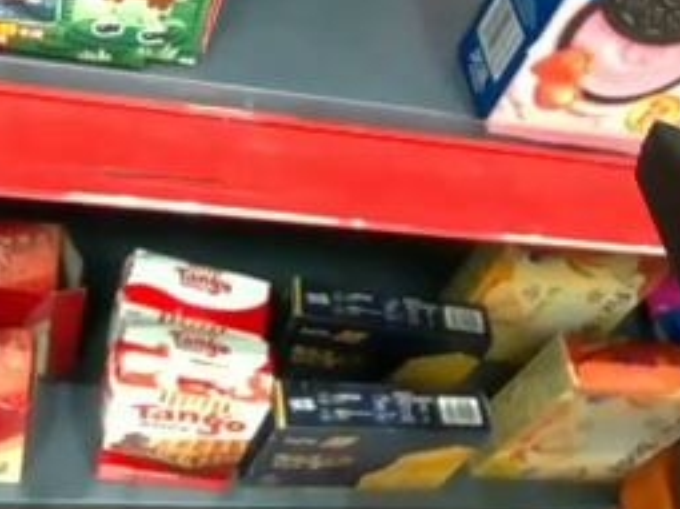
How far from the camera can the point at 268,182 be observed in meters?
0.34

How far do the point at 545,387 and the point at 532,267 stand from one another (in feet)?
0.30

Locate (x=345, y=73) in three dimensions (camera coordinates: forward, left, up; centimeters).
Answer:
(34.7, -0.2, 7.3)

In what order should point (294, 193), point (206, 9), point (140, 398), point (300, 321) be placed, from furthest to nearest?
point (300, 321)
point (140, 398)
point (294, 193)
point (206, 9)

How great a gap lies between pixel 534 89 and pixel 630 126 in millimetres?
48

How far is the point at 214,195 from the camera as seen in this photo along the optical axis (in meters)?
0.33

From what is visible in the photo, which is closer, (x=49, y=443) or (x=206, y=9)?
(x=206, y=9)

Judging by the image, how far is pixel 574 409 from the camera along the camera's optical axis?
67.7cm

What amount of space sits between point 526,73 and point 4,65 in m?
0.19

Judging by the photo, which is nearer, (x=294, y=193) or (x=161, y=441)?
(x=294, y=193)

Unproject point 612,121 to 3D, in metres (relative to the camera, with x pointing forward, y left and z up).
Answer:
(0.353, -0.106, 0.053)

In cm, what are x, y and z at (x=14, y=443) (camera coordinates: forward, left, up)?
(57.1, 21.6, -12.5)

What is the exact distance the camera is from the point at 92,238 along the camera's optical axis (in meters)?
0.70

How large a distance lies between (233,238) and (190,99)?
1.434ft

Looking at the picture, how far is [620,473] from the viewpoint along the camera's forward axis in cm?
77.7

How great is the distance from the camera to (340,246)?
78.0 centimetres

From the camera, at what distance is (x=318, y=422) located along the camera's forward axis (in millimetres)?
603

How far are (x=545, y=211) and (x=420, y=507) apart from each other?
0.40m

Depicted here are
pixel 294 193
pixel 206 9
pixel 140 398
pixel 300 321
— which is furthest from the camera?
pixel 300 321

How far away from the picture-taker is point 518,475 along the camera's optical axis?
760 mm

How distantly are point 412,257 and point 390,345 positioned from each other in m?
0.14

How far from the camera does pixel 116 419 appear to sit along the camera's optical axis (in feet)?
1.87
